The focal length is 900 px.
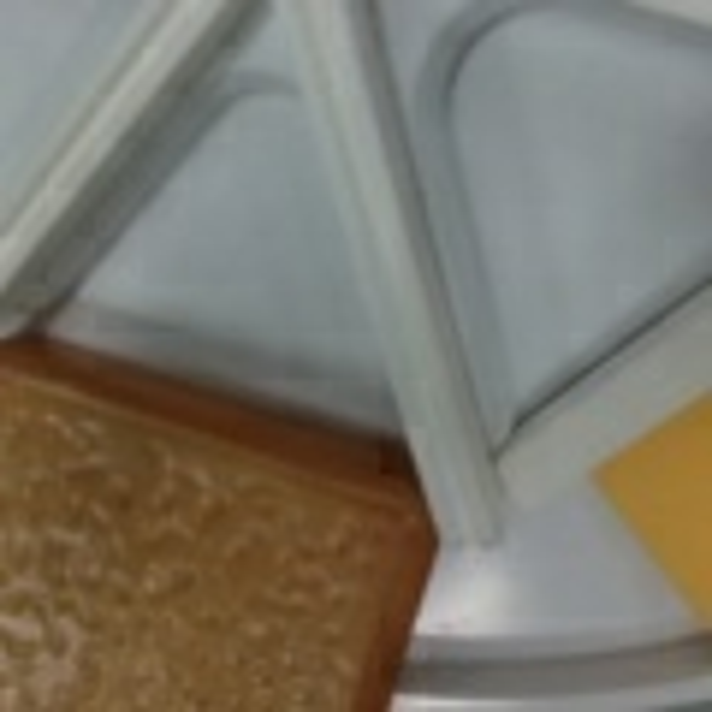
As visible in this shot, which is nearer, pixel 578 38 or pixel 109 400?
pixel 578 38

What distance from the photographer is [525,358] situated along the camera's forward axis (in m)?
0.133

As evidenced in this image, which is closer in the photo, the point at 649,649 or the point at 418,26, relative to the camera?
the point at 418,26

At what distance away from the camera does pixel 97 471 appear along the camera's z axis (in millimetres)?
151

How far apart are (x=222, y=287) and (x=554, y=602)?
0.260 ft

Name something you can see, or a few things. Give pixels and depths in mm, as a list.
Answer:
- white wall (400, 299): 123 mm
- toast square (180, 548): 152 mm
- cheese square (667, 489): 138 mm

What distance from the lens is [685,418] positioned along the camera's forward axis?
0.435 feet

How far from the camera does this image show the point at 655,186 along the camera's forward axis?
0.124 meters

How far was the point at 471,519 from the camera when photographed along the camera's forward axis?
0.445ft

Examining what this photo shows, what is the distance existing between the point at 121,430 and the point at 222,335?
0.075ft

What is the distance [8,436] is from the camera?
5.96 inches

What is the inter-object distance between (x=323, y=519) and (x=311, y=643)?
23 mm

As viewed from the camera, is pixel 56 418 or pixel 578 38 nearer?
pixel 578 38

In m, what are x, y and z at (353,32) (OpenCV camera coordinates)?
(-0.004, -0.041, 0.107)

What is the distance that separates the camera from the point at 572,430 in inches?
5.30

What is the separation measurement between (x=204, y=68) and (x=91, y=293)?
0.049 metres

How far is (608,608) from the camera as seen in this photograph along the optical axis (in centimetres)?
15.7

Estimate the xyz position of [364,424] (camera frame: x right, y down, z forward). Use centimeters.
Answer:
(-0.3, 0.7, 15.2)
